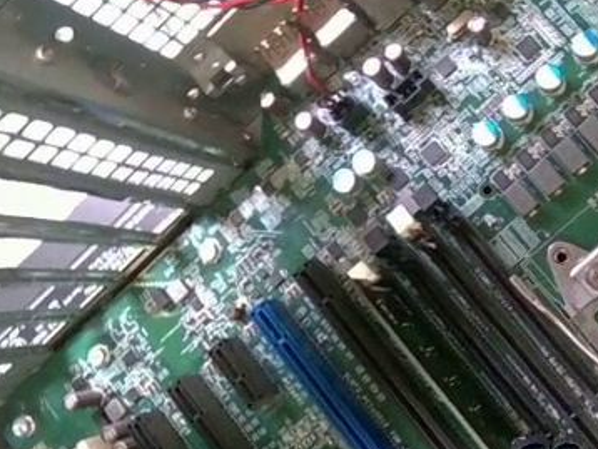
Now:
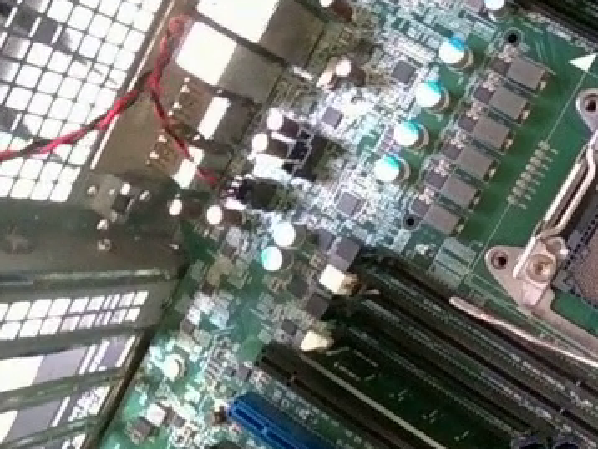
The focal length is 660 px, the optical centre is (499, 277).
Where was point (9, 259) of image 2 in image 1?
[108, 95]
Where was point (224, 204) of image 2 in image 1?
[316, 113]
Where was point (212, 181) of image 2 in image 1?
[314, 87]
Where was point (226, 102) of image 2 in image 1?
[352, 17]
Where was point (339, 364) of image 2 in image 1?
[382, 303]
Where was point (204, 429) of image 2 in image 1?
[219, 320]
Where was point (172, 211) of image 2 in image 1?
[263, 102]
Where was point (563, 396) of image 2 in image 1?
[578, 403]
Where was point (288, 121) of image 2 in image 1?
[403, 55]
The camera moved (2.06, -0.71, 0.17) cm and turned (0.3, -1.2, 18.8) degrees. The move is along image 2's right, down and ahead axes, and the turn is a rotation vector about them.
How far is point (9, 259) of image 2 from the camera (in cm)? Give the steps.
In image 1: (108, 95)
Lens distortion: too large to triangulate
Depth ≈ 17.0 cm
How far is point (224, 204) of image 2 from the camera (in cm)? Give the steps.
In image 1: (316, 113)
Lens distortion: small
Without the rotation = (316, 113) rotated by (-0.3, 1.2, -18.8) degrees = (289, 183)
Shift in x = 289 − 224 = 65 px
Pixels from centre = 289 − 499 = -210 px
Depth = (focal length × move right − pixels from centre × move ahead) ÷ shift = (660 × 2.06 − (-210) × 0.17) ÷ 65 = (1359.6 − (-35.7)) ÷ 65 = 1395.3 ÷ 65 = 21.5 cm
